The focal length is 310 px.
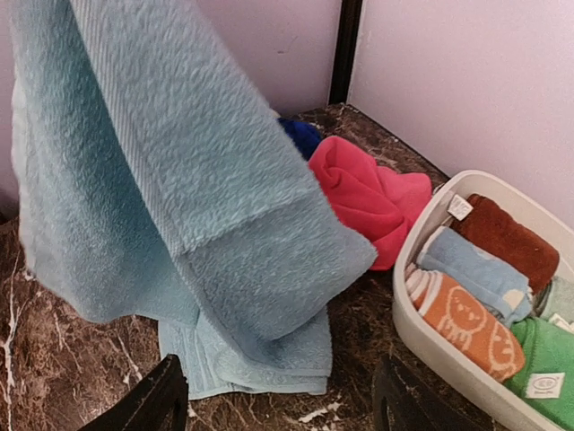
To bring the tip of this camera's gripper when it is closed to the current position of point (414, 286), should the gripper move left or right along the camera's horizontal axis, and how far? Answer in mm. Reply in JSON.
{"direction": "right", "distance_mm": 120}

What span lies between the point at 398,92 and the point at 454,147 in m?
0.150

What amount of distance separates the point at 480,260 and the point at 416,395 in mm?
290

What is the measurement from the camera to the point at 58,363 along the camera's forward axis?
237 millimetres

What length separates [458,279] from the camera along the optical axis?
0.274 metres

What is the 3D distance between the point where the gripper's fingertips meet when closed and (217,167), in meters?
0.077

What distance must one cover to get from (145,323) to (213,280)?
0.195 metres

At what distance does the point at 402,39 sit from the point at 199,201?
1.715 ft

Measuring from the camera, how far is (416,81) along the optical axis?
1.549 feet

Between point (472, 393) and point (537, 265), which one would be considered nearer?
point (472, 393)

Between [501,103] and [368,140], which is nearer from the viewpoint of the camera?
[501,103]

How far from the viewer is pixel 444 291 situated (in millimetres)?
237

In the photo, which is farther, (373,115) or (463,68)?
(373,115)

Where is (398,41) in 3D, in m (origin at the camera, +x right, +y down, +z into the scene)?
(0.216, -0.314, 0.464)

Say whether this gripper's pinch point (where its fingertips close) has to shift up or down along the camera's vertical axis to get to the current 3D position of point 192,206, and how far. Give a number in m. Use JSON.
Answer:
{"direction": "up", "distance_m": 0.055}

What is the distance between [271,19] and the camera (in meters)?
0.457

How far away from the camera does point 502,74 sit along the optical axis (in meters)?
0.330

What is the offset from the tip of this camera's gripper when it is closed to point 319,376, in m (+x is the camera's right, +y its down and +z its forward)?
(0.031, 0.071, 0.119)

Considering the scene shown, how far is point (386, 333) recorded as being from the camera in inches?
11.30

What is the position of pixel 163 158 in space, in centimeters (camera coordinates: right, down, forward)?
(-4.0, -2.0, 10.1)

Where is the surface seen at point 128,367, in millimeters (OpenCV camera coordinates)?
(-145, 146, 248)

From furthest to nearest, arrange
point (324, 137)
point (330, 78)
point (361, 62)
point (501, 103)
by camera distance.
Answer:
point (330, 78), point (361, 62), point (324, 137), point (501, 103)

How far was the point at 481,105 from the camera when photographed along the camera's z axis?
0.383 m

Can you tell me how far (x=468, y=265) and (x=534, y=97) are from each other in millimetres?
265

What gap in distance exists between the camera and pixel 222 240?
129 millimetres

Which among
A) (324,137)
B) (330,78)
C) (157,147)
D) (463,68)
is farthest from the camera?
(330,78)

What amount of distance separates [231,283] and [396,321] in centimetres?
19.0
